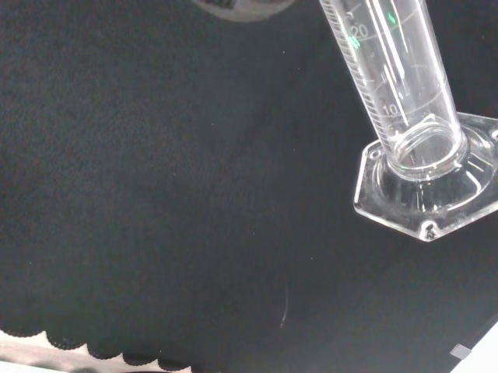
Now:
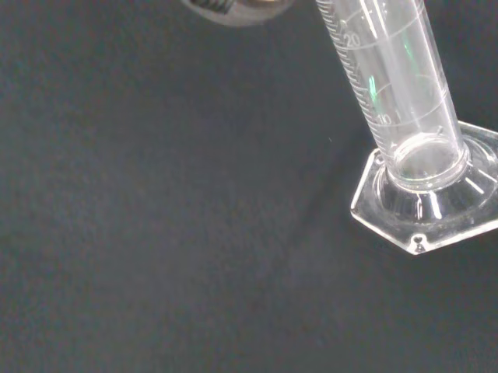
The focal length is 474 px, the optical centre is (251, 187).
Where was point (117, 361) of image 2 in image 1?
[66, 263]
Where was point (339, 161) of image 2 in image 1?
[290, 73]
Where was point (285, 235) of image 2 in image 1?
[232, 145]
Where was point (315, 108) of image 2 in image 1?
[273, 17]
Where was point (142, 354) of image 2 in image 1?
[91, 255]
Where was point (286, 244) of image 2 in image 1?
[233, 153]
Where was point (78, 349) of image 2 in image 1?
[26, 254]
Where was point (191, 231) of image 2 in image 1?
[141, 142]
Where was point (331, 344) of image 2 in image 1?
[264, 237]
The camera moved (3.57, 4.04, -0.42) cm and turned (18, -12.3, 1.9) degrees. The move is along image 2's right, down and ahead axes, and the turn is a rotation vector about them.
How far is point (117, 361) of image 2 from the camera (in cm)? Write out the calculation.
Same point in image 1: (66, 263)
Lens distortion: small
Corrected for the turn = (66, 263) rotated by (-18, 12.3, -1.9) degrees = (169, 425)
Shift in y = 425 - 361 = 64 px
Pixels from centre = 425 - 187 = 238 px
Depth = (focal length · move down - pixels from centre · move ahead) / shift = (474 · 4.04 - 238 · (-0.42)) / 64 = (1914.96 - (-99.96)) / 64 = 2014.92 / 64 = 31.5 cm
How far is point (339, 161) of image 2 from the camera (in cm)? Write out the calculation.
Same point in image 1: (290, 73)
Lens distortion: small
Corrected for the turn = (290, 73) rotated by (-18, 12.3, -1.9) degrees = (393, 220)
Shift in y = 220 - 161 = 59 px
Pixels from centre = 220 - 187 = 33 px
Depth = (focal length · move down - pixels from centre · move ahead) / shift = (474 · 4.04 - 33 · (-0.42)) / 59 = (1914.96 - (-13.86)) / 59 = 1928.82 / 59 = 32.7 cm
